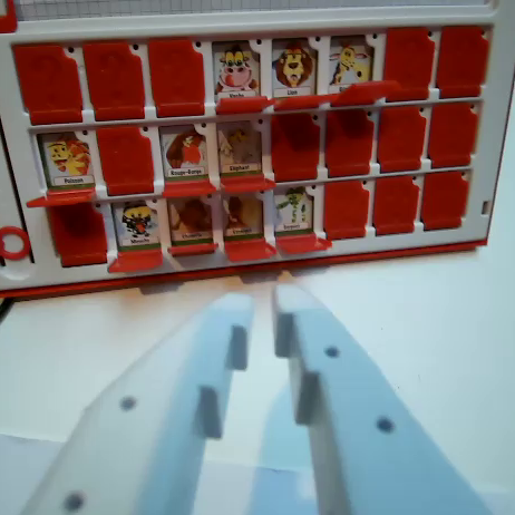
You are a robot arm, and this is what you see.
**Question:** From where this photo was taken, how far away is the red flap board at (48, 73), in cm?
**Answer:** Around 18.9 cm.

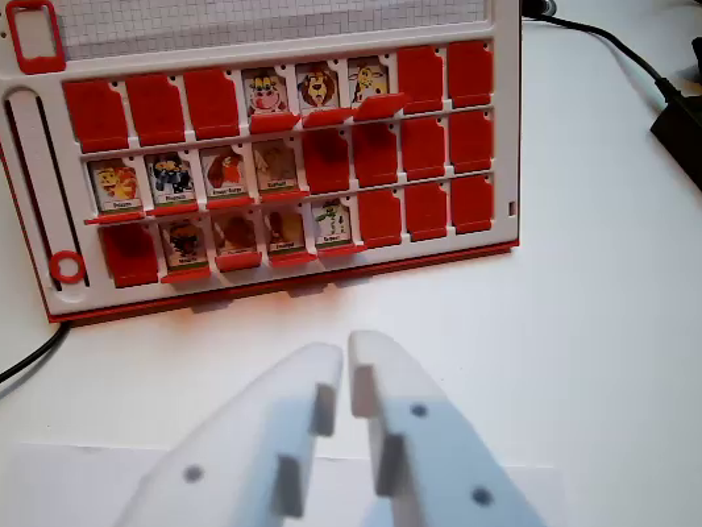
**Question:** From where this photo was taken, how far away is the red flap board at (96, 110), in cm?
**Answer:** Around 24.9 cm.

